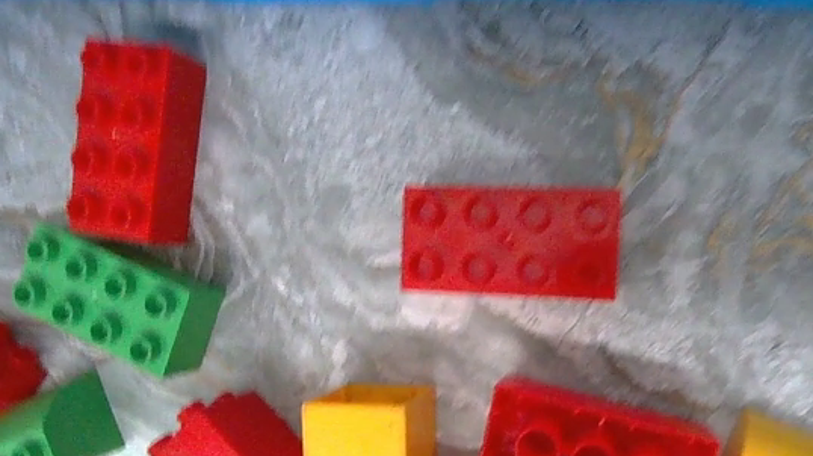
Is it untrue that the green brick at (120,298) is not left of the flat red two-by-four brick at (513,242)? yes
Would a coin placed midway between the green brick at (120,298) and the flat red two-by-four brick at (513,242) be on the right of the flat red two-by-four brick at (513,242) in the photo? no
